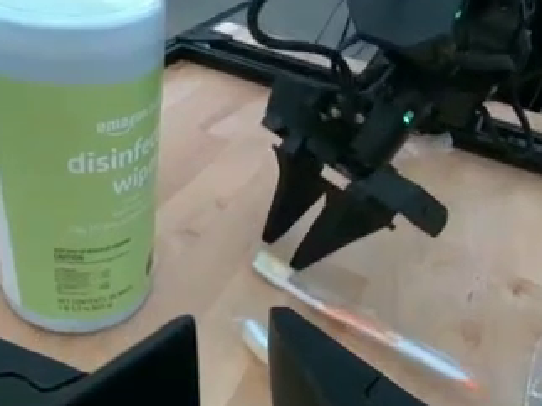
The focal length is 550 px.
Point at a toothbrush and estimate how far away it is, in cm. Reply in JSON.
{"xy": [276, 272], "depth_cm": 45.0}
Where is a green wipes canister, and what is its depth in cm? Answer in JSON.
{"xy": [59, 20], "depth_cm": 23.9}
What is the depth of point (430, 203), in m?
0.338
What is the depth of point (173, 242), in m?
0.464
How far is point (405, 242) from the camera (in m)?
0.502
